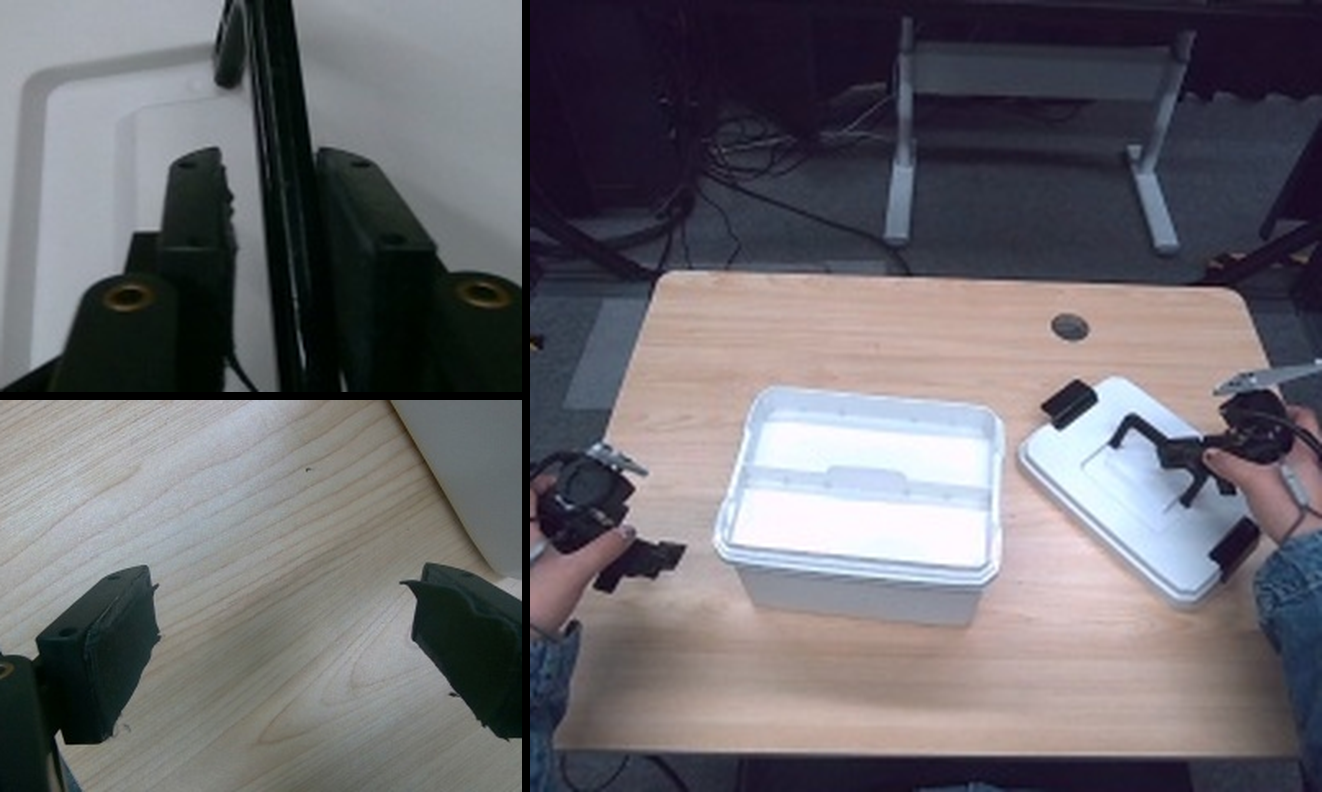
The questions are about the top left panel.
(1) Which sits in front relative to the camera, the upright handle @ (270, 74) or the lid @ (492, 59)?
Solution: The upright handle.
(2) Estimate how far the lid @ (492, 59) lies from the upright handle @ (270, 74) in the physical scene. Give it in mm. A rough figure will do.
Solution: 79 mm.
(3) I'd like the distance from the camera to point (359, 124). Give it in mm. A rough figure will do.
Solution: 143 mm.
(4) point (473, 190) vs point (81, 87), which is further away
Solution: Point (81, 87).
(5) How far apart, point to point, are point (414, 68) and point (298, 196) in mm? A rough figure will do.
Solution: 76 mm.
